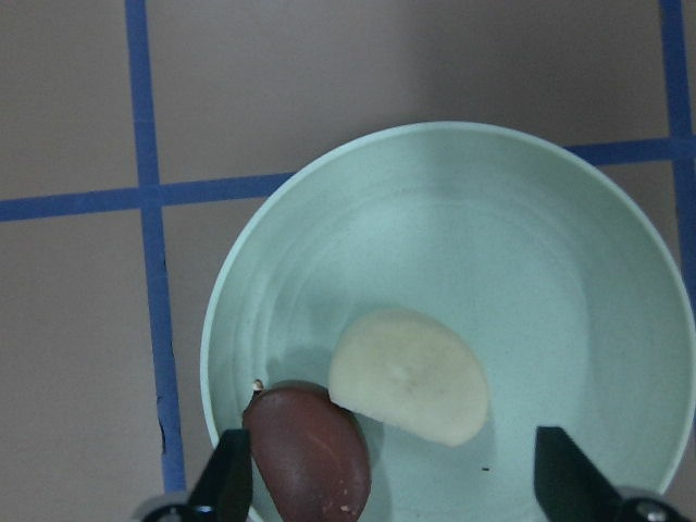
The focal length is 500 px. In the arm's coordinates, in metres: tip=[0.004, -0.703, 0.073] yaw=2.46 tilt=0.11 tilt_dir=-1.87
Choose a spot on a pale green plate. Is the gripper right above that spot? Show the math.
Pale green plate: pixel (476, 225)
Spot straight below the gripper: (387, 417)
Offset right in the image ≈ 0.041 m
Offset up in the image ≈ 0.073 m
Image right, in the arm's axes = (cos(yaw), sin(yaw)) = (cos(2.46), sin(2.46)) = (-0.777, 0.630)
Image up, in the arm's axes = (-sin(yaw), cos(yaw)) = (-0.630, -0.777)
Move = offset right × image right + offset up × image up = 0.041 × (-0.777, 0.630) + 0.073 × (-0.630, -0.777) = (-0.078, -0.031) m
Goal = tip + move = (0.004, -0.703) + (-0.078, -0.031) = (-0.074, -0.734) m
Distance to move = √((-0.078)² + (-0.031)²) = 0.084 m
Lined up (within 0.02 m)? 0.084 ≥ 0.02, so no
